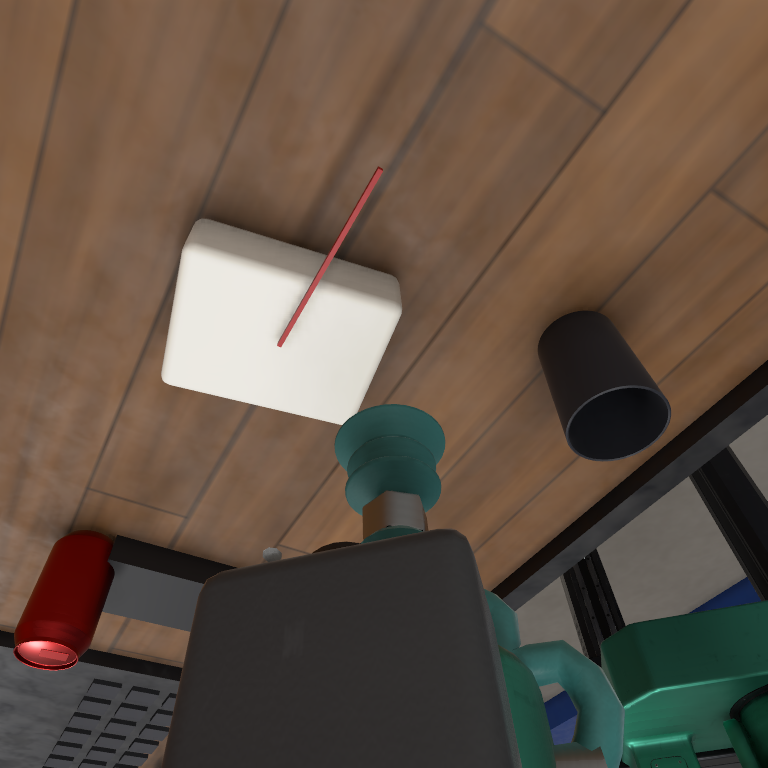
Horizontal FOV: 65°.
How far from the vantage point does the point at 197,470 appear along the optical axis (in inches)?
22.40

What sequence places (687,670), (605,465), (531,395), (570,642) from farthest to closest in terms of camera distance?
1. (570,642)
2. (687,670)
3. (605,465)
4. (531,395)

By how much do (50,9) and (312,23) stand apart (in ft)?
0.47

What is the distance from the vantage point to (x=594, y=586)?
1142 millimetres

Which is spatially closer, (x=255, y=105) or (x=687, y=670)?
(x=255, y=105)

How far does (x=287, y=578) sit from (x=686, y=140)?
42.9cm

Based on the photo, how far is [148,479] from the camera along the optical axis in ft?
1.88

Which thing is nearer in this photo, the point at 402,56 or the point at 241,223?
the point at 402,56

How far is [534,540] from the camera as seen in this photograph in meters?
0.66

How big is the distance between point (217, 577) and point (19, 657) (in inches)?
24.08

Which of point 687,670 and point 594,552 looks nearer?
point 687,670

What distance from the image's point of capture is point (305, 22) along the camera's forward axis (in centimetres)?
34.1

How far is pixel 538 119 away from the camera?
0.38 metres

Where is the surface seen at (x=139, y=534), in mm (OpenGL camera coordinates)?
(-256, -157, -626)

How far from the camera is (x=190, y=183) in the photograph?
1.300 feet

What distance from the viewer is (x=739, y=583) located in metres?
2.44

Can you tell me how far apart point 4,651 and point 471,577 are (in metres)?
0.87

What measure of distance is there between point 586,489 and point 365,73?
445 millimetres

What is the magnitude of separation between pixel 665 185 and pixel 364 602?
43.2 centimetres

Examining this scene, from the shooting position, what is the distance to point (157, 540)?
2.078 feet

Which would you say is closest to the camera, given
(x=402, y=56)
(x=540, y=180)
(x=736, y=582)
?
(x=402, y=56)

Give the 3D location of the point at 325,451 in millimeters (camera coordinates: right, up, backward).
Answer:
(-55, -63, -560)

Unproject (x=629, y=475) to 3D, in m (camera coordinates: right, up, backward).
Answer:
(0.246, -0.092, -0.601)
